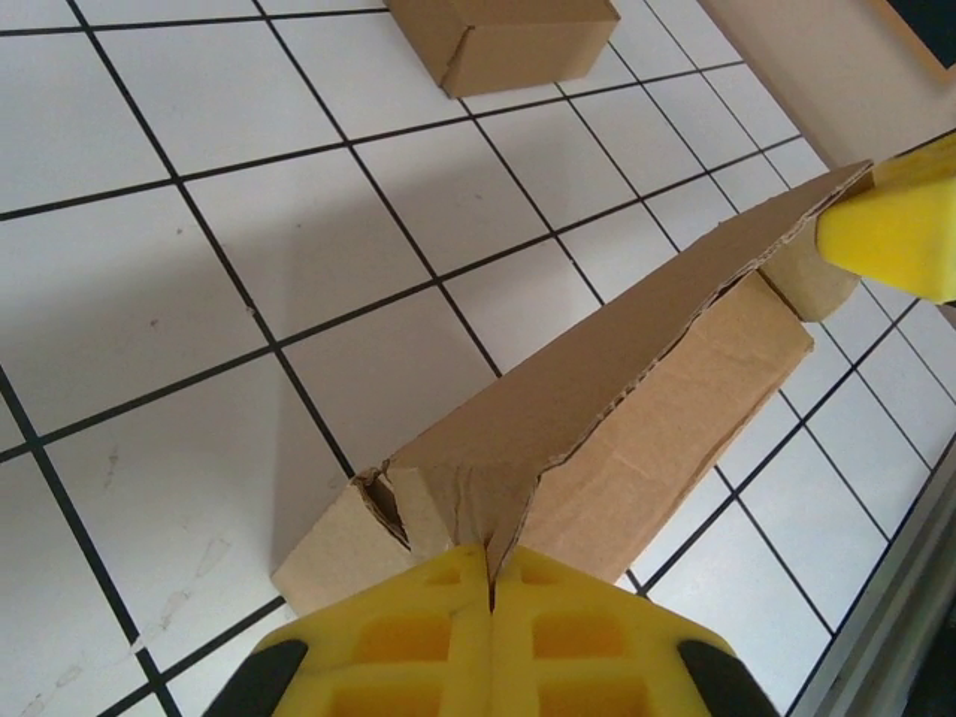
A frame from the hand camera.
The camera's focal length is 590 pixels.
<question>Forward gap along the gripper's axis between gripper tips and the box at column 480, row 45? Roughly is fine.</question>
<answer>36 cm</answer>
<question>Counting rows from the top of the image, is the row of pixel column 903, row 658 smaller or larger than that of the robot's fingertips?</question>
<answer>larger</answer>
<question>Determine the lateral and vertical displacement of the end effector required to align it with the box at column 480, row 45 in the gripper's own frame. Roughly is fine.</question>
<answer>0 cm left; 9 cm up</answer>
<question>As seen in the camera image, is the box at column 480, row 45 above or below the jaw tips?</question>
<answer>above</answer>
